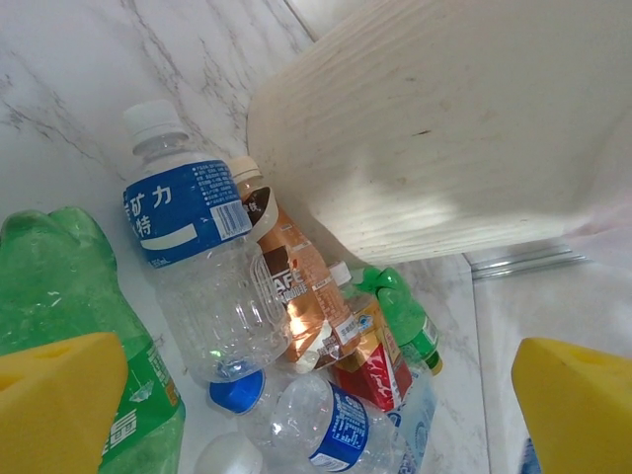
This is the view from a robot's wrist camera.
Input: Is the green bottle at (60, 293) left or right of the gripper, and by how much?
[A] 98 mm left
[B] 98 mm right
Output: A
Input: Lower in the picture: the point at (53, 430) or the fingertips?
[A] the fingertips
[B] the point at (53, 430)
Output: B
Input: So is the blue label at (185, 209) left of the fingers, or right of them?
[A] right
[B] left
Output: B
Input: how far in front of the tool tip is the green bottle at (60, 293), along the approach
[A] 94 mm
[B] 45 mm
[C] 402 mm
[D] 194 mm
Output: B
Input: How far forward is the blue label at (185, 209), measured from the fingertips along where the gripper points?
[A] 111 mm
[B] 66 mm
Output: A
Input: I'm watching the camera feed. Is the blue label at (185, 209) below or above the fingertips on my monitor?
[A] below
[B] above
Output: B
